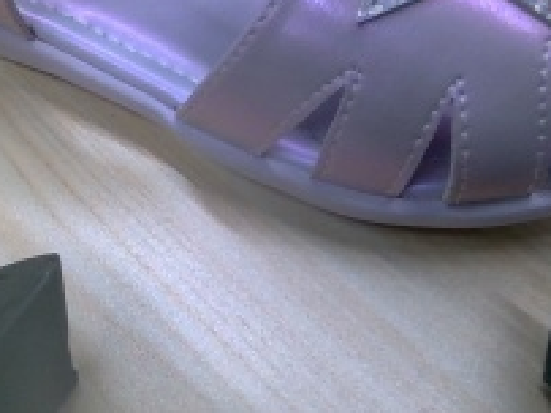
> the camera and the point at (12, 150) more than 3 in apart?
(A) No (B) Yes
B
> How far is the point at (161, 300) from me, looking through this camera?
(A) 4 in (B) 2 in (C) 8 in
A
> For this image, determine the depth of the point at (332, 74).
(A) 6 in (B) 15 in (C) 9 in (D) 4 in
D
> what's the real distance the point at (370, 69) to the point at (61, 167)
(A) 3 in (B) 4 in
A
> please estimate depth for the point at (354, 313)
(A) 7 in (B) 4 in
B
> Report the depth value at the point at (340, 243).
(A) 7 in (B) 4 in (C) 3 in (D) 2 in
B
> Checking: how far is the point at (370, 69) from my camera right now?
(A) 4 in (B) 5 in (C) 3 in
A
